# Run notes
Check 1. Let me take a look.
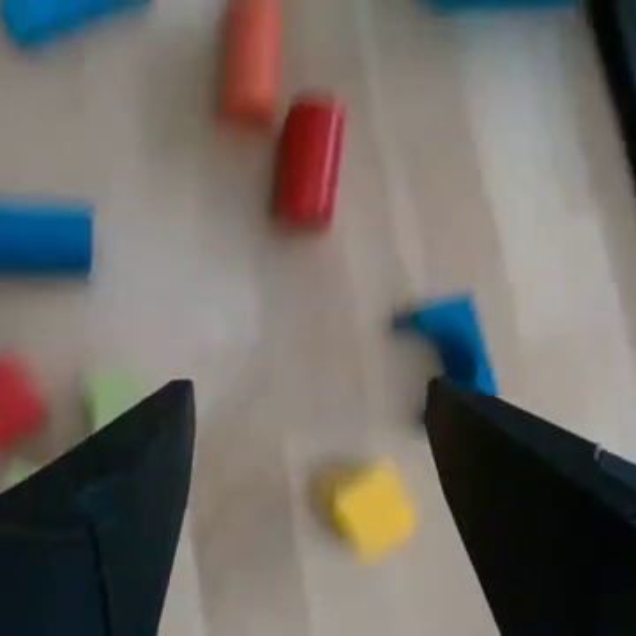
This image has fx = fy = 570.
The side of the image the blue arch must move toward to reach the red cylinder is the left.
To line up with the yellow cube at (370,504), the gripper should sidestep right.
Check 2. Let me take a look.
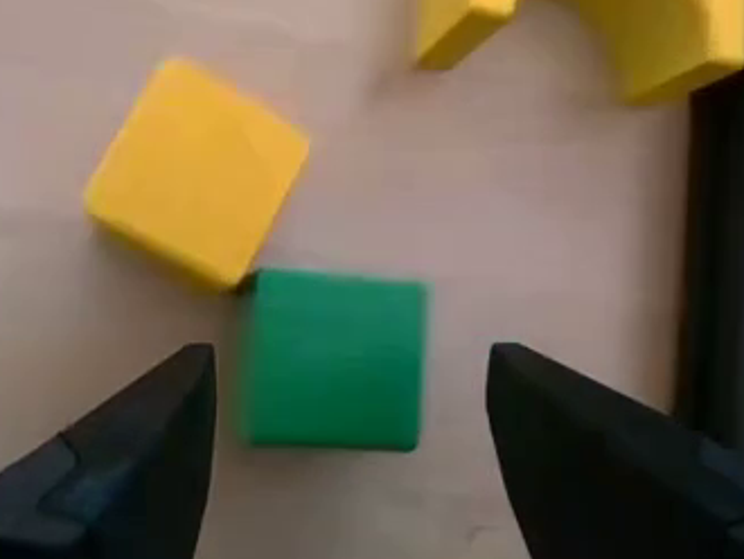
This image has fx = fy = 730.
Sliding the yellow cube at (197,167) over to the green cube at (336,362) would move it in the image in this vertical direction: down.
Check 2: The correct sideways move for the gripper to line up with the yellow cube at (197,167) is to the left.
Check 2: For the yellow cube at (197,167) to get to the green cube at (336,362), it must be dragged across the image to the right.
